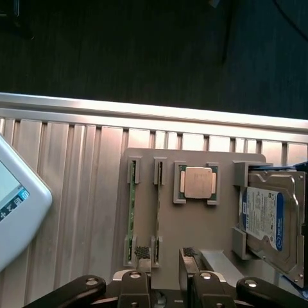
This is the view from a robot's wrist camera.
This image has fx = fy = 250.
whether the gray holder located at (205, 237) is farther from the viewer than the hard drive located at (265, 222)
yes
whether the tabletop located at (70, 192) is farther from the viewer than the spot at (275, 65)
no
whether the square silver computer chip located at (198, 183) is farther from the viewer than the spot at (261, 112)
no
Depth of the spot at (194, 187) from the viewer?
34.7 centimeters
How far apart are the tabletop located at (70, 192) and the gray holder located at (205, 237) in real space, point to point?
20.3 centimeters
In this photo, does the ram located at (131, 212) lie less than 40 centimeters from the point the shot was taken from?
yes
